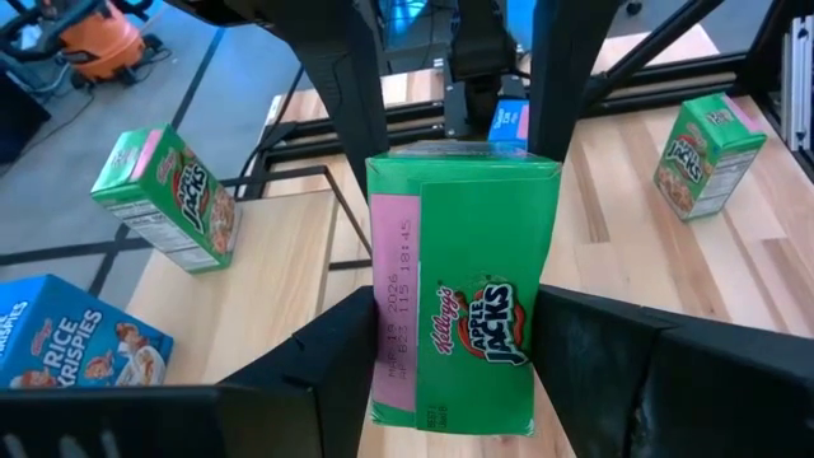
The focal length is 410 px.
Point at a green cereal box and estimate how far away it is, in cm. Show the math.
Location: (157, 188)
Opposite edges: (144, 238), (203, 164)
Span in the image = √((203 - 144)² + (238 - 164)²) = 95 px
Real span ≈ 8.0 cm
Depth = focal length × real span / span in the image = 410 × 8.0 / 95 = 34.5 cm
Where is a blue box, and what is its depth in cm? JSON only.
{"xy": [74, 344], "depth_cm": 27.1}
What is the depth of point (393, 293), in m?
0.096
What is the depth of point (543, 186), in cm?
8.9
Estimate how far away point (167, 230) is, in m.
0.342
